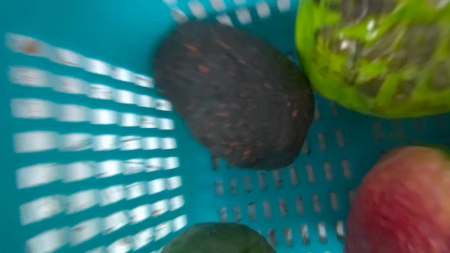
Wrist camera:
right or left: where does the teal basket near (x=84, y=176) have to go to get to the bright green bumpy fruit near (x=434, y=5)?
Right.
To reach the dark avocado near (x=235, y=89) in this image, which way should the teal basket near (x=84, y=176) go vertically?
Up.
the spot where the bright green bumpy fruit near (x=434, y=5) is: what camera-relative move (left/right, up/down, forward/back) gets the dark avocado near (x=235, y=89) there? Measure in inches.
Right by 2.2 inches, up by 0.6 inches, back by 1.3 inches.
